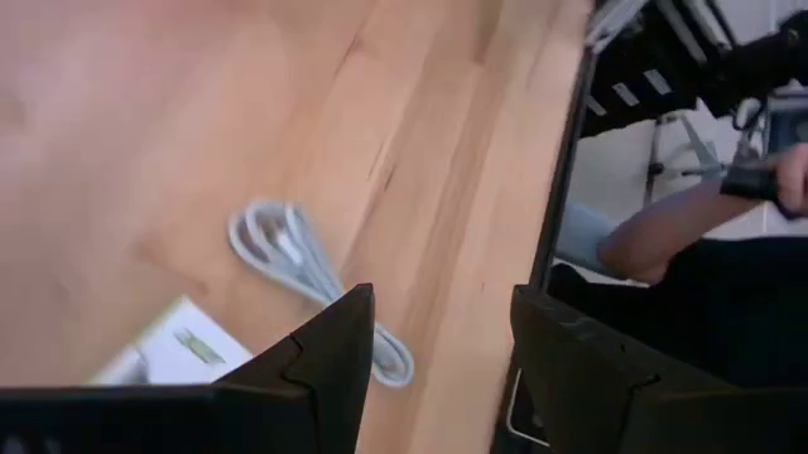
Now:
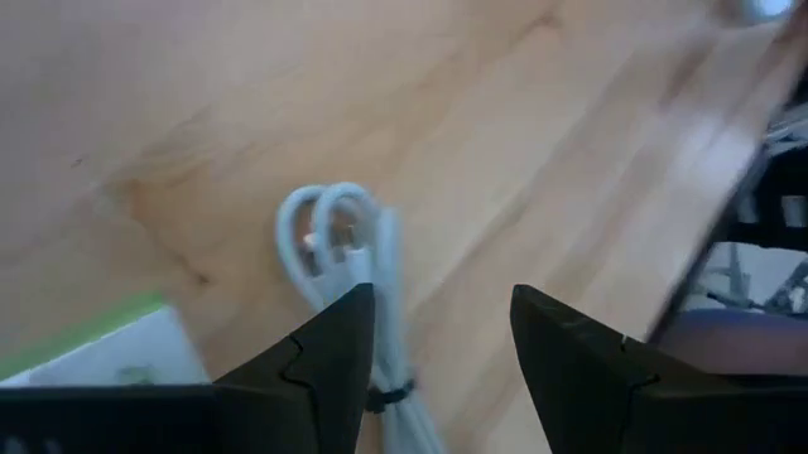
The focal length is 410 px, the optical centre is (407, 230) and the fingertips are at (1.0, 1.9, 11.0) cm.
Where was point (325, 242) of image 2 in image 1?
[263, 241]
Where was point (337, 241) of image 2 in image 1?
[269, 239]
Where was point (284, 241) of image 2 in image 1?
[240, 248]
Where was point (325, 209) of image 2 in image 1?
[253, 219]
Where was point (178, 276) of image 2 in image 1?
[188, 286]
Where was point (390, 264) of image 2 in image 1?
[302, 242]
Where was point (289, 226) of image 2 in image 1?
[237, 236]
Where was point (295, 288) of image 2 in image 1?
[258, 273]
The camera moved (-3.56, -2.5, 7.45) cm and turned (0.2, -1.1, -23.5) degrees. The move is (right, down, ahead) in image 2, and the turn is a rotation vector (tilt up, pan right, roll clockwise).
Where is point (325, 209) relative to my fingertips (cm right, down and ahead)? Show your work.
Same point in image 1: (253, 219)
Lens distortion: small
Corrected for the turn = (253, 219) rotated by (-0.2, 1.1, 23.5) degrees = (278, 162)
Shift in x = 278 - 325 = -47 px
Pixels from centre = 278 - 407 = -129 px
Depth = (focal length * move right - pixels from centre * move ahead) / shift = (410 * (-3.56) - (-129) * 7.45) / (-47) = (-1459.6 - (-961.05)) / (-47) = -498.55 / (-47) = 10.6 cm
Right of the camera = (x - centre x) * depth / focal length = (325 - 407) * 10.6 / 410 = -2.1 cm
Down from the camera = (y - centre y) * depth / focal length = (209 - 230) * 10.6 / 410 = -0.5 cm
From the fingertips = (right, down, depth) - fingertips = (-2.1, -0.5, 10.6) - (1.0, 1.9, 11.0) = (-3.1, -2.4, -0.4) cm
If I closed now, would that point be between the fingertips? no
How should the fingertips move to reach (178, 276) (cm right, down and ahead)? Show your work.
Same point in image 1: (188, 286)
Lens distortion: small
Corrected for the turn = (188, 286) rotated by (-0.2, 1.1, 23.5) degrees = (193, 197)
Shift in y = 197 - 276 = -79 px
Pixels from centre = 197 - 230 = -33 px
Depth = (focal length * move down - pixels from centre * move ahead) / shift = (410 * (-2.5) - (-33) * 7.45) / (-79) = (-1025 - (-245.85)) / (-79) = -779.15 / (-79) = 9.9 cm
Right of the camera = (x - centre x) * depth / focal length = (178 - 407) * 9.9 / 410 = -5.5 cm
Down from the camera = (y - centre y) * depth / focal length = (276 - 230) * 9.9 / 410 = 1.1 cm
From the fingertips = (right, down, depth) - fingertips = (-5.5, 1.1, 9.9) - (1.0, 1.9, 11.0) = (-6.5, -0.8, -1.1) cm
If I closed now, would that point be between the fingertips? no
